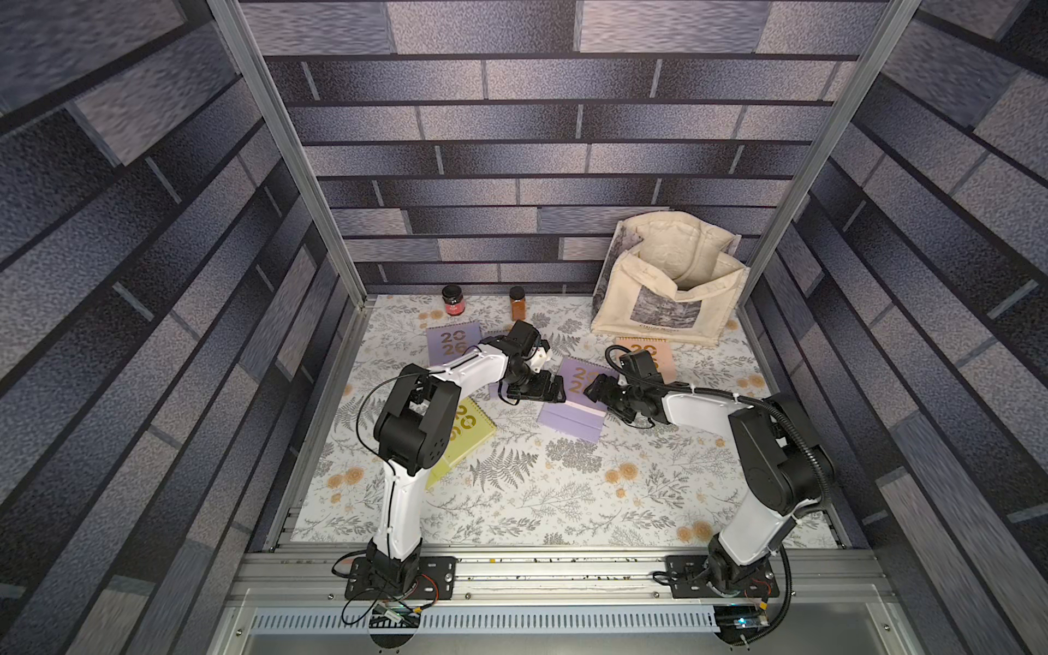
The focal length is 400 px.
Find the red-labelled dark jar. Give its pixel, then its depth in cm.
(453, 300), 113.0 cm
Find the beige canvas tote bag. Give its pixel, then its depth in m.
(678, 276), 1.122 m
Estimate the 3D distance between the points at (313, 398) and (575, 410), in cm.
67.2
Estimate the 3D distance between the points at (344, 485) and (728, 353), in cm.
102.5
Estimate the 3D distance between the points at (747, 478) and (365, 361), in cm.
93.0
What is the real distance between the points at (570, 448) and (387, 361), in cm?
54.6
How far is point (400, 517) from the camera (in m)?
0.604
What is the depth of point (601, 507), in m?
0.841
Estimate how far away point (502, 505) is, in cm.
84.5
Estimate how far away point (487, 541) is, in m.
0.799
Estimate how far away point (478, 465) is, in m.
0.900
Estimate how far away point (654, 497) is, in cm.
85.5
